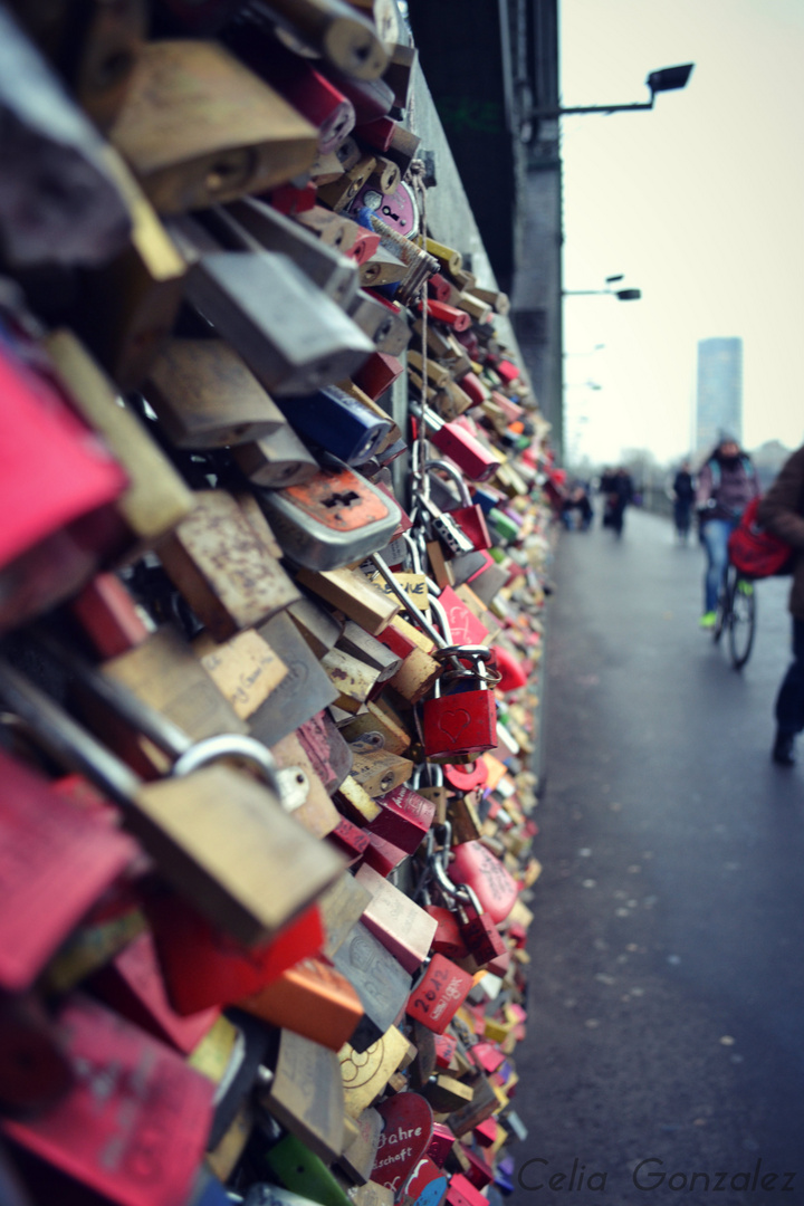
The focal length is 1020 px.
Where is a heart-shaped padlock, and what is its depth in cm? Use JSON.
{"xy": [485, 878], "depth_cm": 61.6}
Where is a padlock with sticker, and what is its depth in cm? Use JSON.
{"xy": [331, 518], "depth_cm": 39.7}
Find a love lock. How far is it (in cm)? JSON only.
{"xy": [460, 708], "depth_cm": 50.7}
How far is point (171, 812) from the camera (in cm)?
27.1
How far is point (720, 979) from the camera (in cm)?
91.9
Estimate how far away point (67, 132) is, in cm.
24.6
